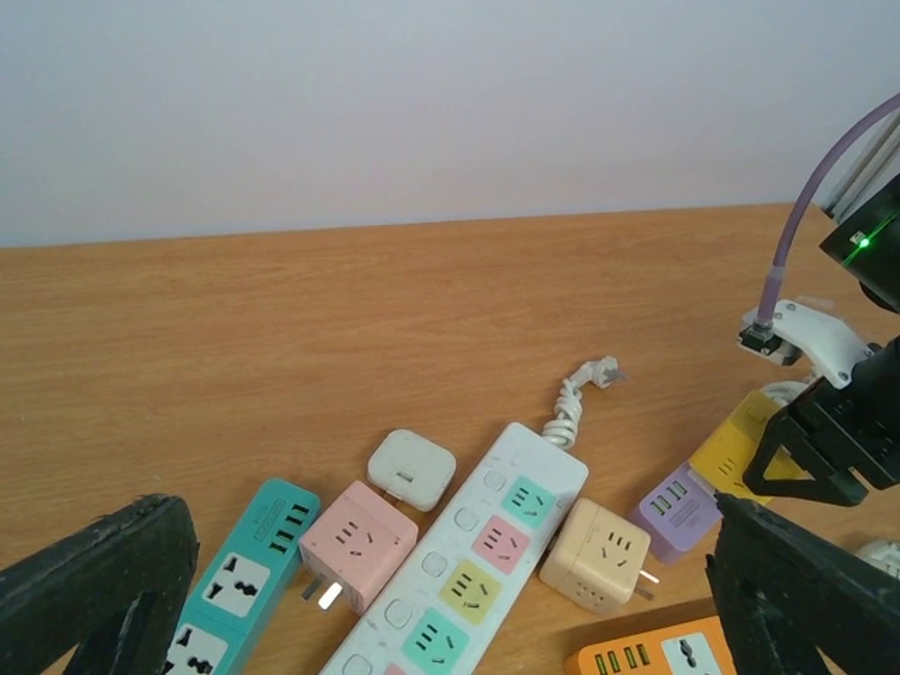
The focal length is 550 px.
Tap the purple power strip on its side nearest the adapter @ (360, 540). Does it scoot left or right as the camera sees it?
Right.

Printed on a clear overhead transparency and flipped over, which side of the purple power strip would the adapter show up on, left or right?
Right.

